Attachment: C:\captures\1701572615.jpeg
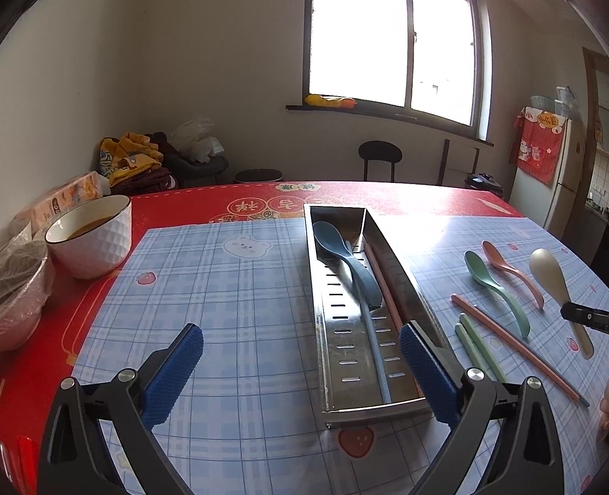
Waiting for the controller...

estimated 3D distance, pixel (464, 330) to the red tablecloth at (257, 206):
15 in
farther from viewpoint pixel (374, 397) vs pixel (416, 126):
pixel (416, 126)
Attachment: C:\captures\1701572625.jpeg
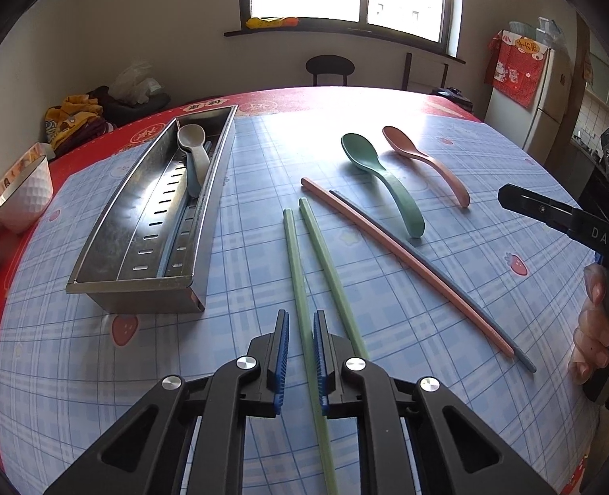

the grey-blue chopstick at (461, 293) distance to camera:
6 in
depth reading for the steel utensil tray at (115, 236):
6 in
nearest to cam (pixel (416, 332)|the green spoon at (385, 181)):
pixel (416, 332)
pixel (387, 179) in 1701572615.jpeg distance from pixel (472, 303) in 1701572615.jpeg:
48 in
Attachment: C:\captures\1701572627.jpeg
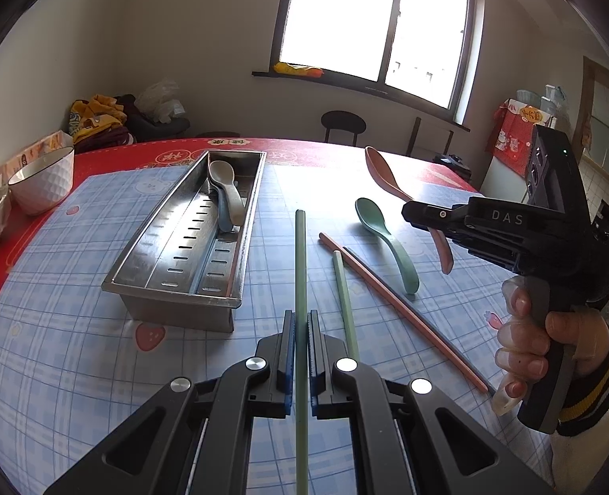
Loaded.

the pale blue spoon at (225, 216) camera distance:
9 in
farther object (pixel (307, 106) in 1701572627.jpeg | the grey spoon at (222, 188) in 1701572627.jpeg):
pixel (307, 106) in 1701572627.jpeg
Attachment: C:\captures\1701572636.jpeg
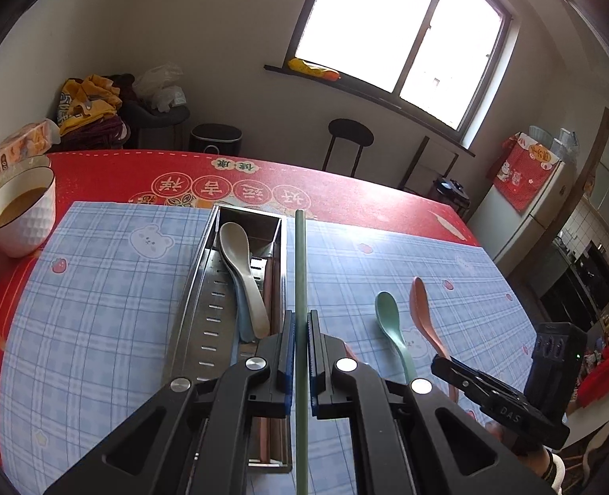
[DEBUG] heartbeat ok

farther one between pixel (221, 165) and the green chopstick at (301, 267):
pixel (221, 165)
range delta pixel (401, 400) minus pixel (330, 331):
-8 in
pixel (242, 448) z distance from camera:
2 in
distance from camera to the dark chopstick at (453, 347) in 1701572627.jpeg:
6 in
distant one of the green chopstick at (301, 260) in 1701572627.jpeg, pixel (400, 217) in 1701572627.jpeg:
pixel (400, 217) in 1701572627.jpeg
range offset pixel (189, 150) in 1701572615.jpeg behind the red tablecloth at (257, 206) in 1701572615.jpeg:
18 in
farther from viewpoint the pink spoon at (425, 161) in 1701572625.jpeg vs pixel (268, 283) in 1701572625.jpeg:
the pink spoon at (425, 161) in 1701572625.jpeg
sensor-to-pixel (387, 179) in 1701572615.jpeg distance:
52 in
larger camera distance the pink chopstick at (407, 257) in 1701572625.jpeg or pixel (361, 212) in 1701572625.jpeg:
pixel (361, 212) in 1701572625.jpeg
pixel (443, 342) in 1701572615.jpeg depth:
6 in
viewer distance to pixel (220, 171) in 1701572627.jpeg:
12 in
